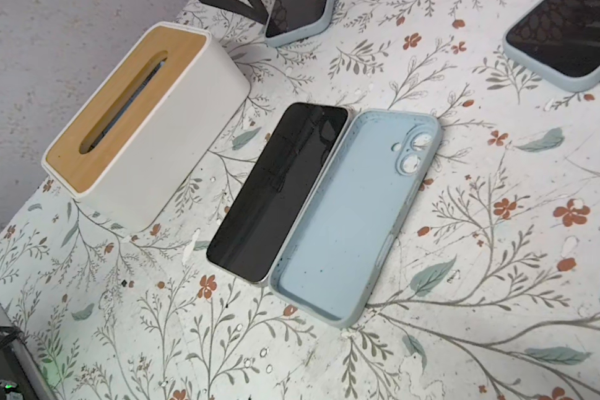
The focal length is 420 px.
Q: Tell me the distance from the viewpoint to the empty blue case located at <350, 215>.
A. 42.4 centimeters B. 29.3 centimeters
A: B. 29.3 centimeters
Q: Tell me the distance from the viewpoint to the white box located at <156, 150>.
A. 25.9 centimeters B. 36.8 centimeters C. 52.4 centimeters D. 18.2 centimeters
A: B. 36.8 centimeters
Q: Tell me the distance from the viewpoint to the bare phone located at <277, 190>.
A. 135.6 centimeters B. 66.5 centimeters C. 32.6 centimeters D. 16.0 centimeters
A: C. 32.6 centimeters
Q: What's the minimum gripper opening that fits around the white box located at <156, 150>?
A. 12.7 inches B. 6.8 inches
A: B. 6.8 inches
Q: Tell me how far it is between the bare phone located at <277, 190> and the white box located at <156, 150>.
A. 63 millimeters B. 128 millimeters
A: B. 128 millimeters
